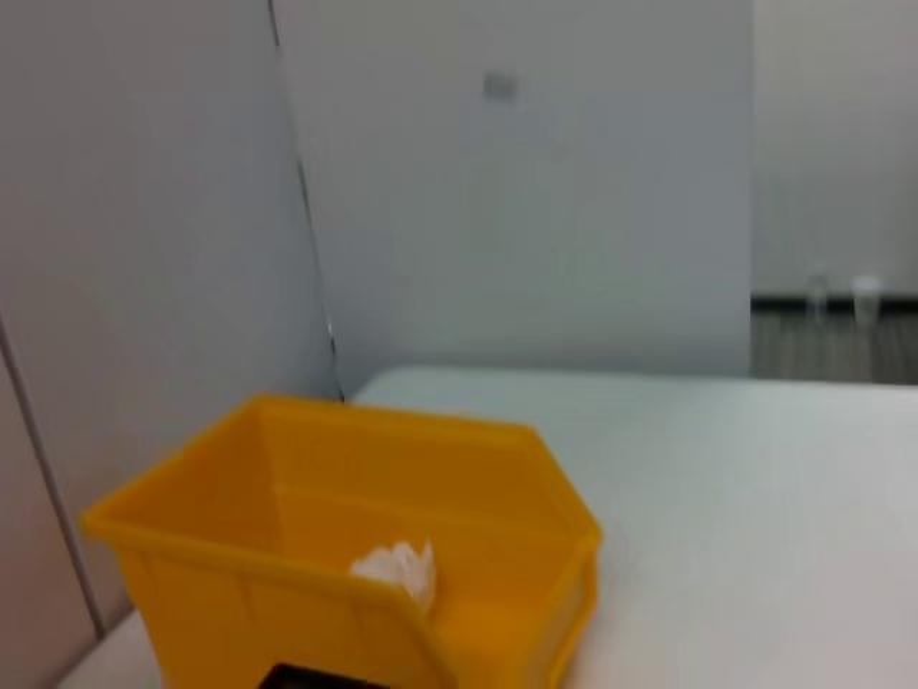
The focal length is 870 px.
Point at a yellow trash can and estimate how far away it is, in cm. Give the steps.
Position in the image: (488, 503)
Endpoints: (108, 543), (598, 543)
Size in pixels = 598 - 108 = 490 px
True size: about 23.9 cm
Distance from the camera = focal length * true size / size in pixels = 870 * 23.9 / 490 = 42.4 cm
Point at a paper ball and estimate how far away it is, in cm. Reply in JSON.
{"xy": [400, 567], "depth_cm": 48.2}
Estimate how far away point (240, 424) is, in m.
0.501
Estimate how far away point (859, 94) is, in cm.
218.7
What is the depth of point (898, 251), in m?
2.304
